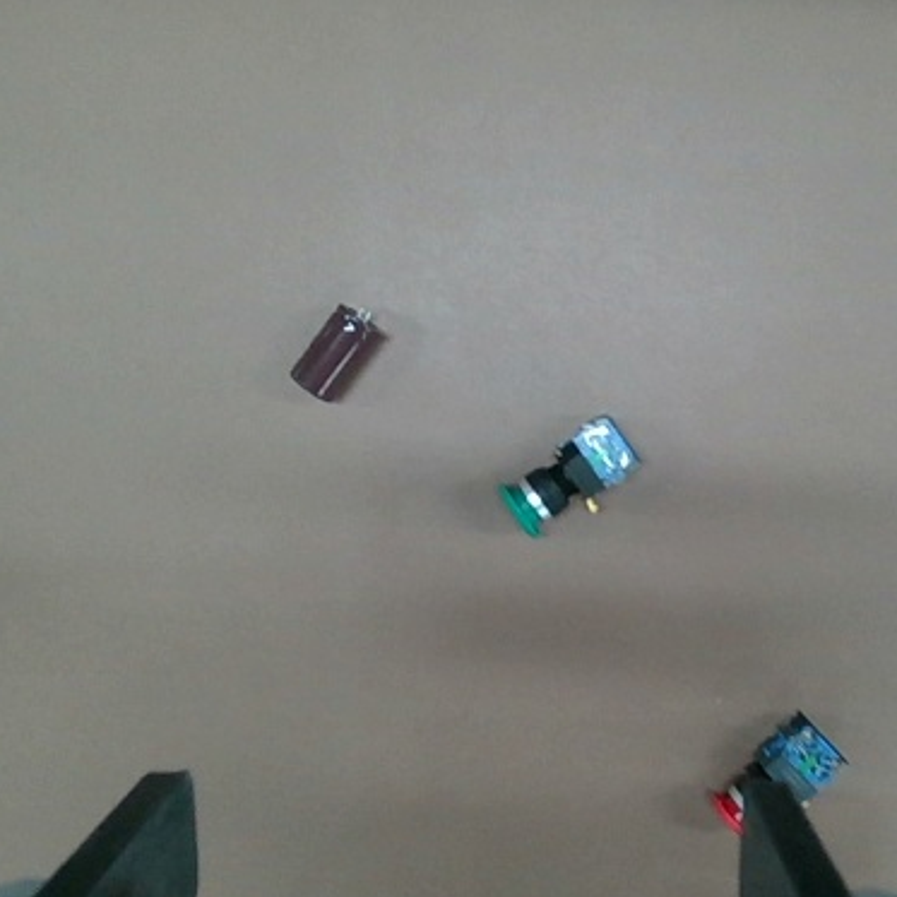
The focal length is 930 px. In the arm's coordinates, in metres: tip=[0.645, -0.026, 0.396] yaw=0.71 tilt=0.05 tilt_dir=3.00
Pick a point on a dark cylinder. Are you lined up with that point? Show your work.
Dark cylinder: pixel (337, 349)
Going straight down, the gripper lands at: (534, 514)
Error right in the picture: about -0.111 m
Error up in the picture: about 0.095 m
Picture right, in the arm's axes = (cos(yaw), sin(yaw)) = (cos(0.71), sin(0.71)) = (0.758, 0.652)
Picture up, in the arm's axes = (-sin(yaw), cos(yaw)) = (-0.652, 0.758)
Move = error right * picture right + error up * picture up = -0.111 * (0.758, 0.652) + 0.095 * (-0.652, 0.758) = (-0.146, 0.000) m
Goal = tip + move = (0.645, -0.026) + (-0.146, 0.000) = (0.499, -0.026) m
Length of the move = sqrt((-0.146)^2 + 0.000^2) = 0.146 m
Lined up (within 0.02 m)? 0.146 >= 0.02, so no
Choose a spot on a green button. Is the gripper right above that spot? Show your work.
Green button: pixel (566, 477)
Going straight down, the gripper lands at: (534, 514)
Error right in the picture: about 0.019 m
Error up in the picture: about 0.021 m
Picture right, in the arm's axes = (cos(yaw), sin(yaw)) = (cos(0.71), sin(0.71)) = (0.758, 0.652)
Picture up, in the arm's axes = (-sin(yaw), cos(yaw)) = (-0.652, 0.758)
Move = error right * picture right + error up * picture up = 0.019 * (0.758, 0.652) + 0.021 * (-0.652, 0.758) = (0.001, 0.028) m
Goal = tip + move = (0.645, -0.026) + (0.001, 0.028) = (0.646, 0.002) m
Length of the move = sqrt(0.001^2 + 0.028^2) = 0.028 m
Lined up (within 0.02 m)? 0.028 >= 0.02, so no
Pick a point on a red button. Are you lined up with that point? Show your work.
Red button: pixel (802, 756)
Going straight down, the gripper lands at: (534, 514)
Error right in the picture: about 0.155 m
Error up in the picture: about -0.145 m
Picture right, in the arm's axes = (cos(yaw), sin(yaw)) = (cos(0.71), sin(0.71)) = (0.758, 0.652)
Picture up, in the arm's axes = (-sin(yaw), cos(yaw)) = (-0.652, 0.758)
Move = error right * picture right + error up * picture up = 0.155 * (0.758, 0.652) + (-0.145) * (-0.652, 0.758) = (0.212, -0.009) m
Goal = tip + move = (0.645, -0.026) + (0.212, -0.009) = (0.857, -0.035) m
Length of the move = sqrt(0.212^2 + (-0.009)^2) = 0.212 m
Lined up (within 0.02 m)? 0.212 >= 0.02, so no
